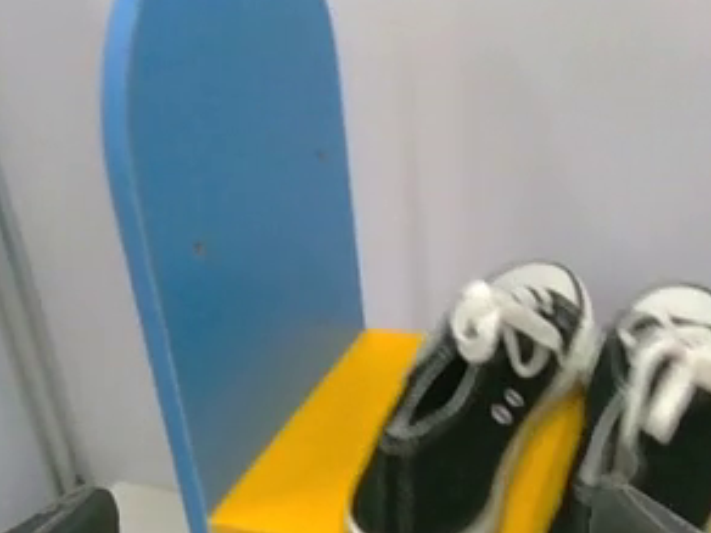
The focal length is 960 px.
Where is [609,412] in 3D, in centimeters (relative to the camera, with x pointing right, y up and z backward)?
(10.5, -6.0, -38.7)

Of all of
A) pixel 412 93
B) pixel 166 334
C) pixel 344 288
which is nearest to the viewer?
pixel 166 334

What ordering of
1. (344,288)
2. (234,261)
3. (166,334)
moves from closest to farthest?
(166,334) < (234,261) < (344,288)

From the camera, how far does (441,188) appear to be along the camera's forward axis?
681 millimetres

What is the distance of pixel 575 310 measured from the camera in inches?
20.52

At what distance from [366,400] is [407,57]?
24.4cm

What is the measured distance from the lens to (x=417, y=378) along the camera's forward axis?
42.7 cm

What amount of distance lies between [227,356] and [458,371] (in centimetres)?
11.2

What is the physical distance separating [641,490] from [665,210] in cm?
30.4

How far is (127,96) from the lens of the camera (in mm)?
377

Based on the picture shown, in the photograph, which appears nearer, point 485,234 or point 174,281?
point 174,281

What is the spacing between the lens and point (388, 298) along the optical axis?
73.4 centimetres

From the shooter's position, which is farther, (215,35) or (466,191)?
(466,191)

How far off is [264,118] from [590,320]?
0.21m

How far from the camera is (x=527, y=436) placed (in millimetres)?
464

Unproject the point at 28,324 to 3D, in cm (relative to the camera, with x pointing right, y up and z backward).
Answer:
(-30.1, -5.5, -88.4)

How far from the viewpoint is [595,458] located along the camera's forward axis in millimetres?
363

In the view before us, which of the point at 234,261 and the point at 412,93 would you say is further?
the point at 412,93

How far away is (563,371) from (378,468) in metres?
0.14

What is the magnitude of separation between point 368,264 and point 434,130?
119 millimetres

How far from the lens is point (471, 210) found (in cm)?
67.8

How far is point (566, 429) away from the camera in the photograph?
48.5cm

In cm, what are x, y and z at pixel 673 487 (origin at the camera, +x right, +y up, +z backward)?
(12.6, -8.7, -36.7)
